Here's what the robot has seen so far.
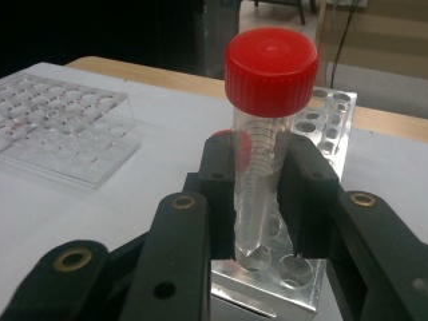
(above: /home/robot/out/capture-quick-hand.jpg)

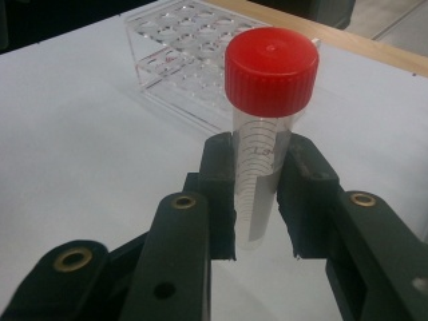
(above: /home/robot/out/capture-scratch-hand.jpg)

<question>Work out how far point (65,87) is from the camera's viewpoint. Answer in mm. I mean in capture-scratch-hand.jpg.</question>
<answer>322 mm.</answer>
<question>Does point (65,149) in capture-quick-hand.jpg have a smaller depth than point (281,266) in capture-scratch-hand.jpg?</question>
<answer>No.</answer>
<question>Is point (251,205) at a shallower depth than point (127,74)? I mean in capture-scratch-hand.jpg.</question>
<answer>Yes.</answer>
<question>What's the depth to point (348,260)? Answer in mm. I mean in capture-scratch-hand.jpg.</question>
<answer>65 mm.</answer>
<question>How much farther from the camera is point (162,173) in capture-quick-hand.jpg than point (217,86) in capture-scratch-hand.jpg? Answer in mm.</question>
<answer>89 mm.</answer>
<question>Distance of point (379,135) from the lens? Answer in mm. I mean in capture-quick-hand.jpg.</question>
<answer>369 mm.</answer>
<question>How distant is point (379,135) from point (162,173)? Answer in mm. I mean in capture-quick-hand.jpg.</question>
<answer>282 mm.</answer>
